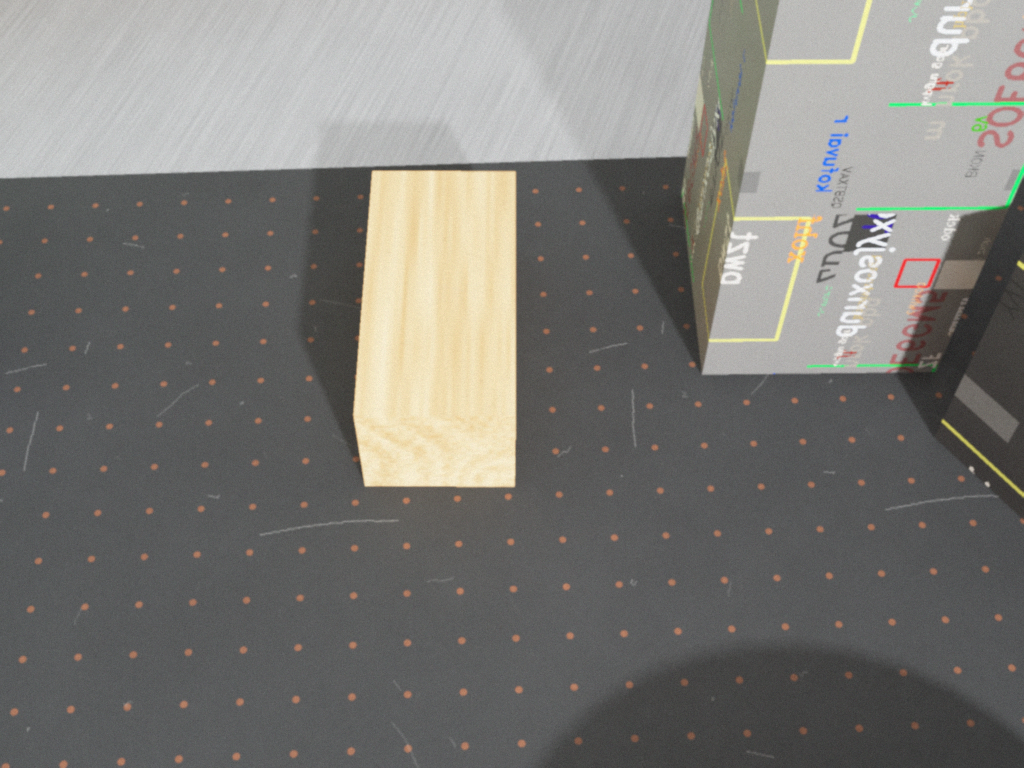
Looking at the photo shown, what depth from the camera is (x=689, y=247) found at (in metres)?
0.441

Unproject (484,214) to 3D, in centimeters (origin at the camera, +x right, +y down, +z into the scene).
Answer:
(-0.8, -4.9, 40.5)

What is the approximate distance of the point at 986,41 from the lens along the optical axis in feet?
1.021

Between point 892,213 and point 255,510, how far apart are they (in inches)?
7.52

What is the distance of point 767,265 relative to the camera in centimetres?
37.5

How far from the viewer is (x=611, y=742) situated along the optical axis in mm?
354

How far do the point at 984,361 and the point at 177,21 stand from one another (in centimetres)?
31.0

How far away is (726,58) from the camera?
36.9 centimetres

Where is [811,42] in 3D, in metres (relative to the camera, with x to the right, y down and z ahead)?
(0.067, -0.076, 0.311)

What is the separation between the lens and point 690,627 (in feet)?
1.221

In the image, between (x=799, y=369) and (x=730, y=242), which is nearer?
(x=730, y=242)

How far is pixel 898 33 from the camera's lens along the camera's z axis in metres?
0.309

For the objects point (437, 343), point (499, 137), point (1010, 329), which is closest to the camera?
point (1010, 329)

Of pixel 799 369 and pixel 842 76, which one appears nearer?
pixel 842 76

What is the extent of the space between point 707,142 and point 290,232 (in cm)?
13.8

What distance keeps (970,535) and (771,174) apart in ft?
0.398

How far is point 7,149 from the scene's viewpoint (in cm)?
47.0

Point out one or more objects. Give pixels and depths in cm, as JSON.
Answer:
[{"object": "block", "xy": [438, 331], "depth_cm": 38.1}]
